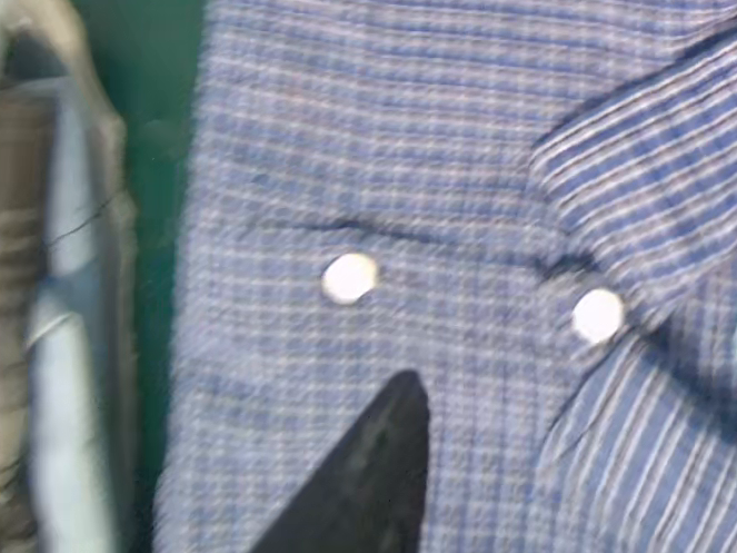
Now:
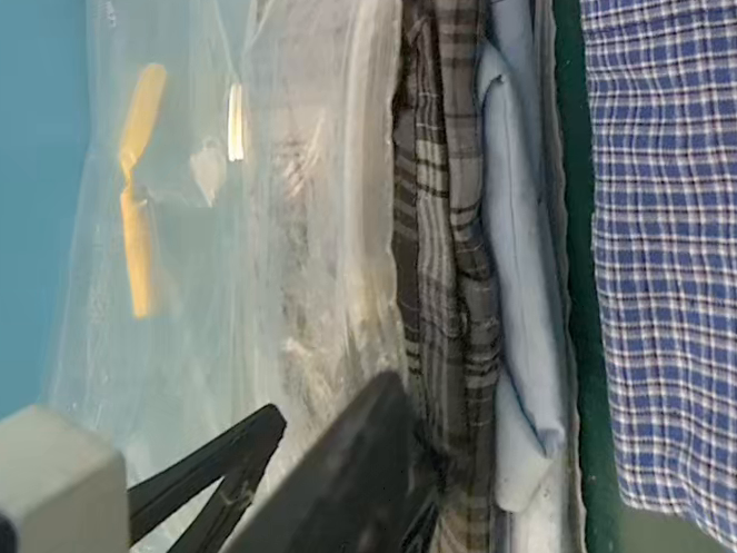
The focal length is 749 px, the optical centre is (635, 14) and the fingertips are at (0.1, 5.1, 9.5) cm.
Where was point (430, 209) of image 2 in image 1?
out of view
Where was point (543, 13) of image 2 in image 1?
[118, 234]
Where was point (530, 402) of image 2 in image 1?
out of view
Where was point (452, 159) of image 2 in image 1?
out of view
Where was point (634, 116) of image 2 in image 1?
[234, 390]
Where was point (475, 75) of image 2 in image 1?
[24, 320]
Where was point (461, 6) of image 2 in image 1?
[11, 247]
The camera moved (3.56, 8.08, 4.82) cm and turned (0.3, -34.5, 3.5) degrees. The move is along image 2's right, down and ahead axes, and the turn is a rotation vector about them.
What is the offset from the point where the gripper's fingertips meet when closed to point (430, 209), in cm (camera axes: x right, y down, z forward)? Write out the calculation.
In image 1: out of view, so can't triangulate
Depth: about 26.8 cm
Right of the camera: about -7.3 cm
Down from the camera: about 6.5 cm
From the fingertips = (right, down, depth) - fingertips = (-7.3, 6.5, 26.8) - (0.1, 5.1, 9.5) = (-7.4, 1.4, 17.3) cm
If I closed now, would that point be between the fingertips? no
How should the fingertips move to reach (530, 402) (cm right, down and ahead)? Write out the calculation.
In image 1: out of view, so can't triangulate
Depth: about 25.1 cm
Right of the camera: about -3.5 cm
Down from the camera: about 12.1 cm
From the fingertips = (right, down, depth) - fingertips = (-3.5, 12.1, 25.1) - (0.1, 5.1, 9.5) = (-3.6, 7.0, 15.6) cm
If I closed now, would that point be between the fingertips? no
